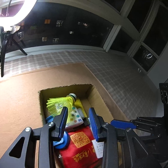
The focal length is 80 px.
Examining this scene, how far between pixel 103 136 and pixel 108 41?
2.656 ft

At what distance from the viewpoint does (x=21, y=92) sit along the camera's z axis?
207 millimetres

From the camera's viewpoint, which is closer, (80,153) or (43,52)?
(80,153)

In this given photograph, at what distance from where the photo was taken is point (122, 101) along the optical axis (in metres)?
0.353

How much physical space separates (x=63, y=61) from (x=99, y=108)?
299 millimetres

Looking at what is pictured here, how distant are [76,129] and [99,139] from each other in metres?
0.131

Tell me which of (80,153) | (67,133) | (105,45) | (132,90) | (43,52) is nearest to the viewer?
(80,153)

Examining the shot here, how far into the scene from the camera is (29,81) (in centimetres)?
24.5

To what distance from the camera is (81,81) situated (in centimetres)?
33.6

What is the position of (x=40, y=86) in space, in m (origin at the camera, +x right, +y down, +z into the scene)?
(-0.154, 0.006, 0.253)

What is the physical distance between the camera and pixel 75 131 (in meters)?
0.164

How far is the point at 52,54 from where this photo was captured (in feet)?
1.359

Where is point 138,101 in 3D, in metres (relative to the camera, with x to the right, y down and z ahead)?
(0.352, 0.104, 0.413)

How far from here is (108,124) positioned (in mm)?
78

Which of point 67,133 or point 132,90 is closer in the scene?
point 67,133

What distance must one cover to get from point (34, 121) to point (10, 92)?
14.1cm

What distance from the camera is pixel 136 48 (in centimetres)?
104.2
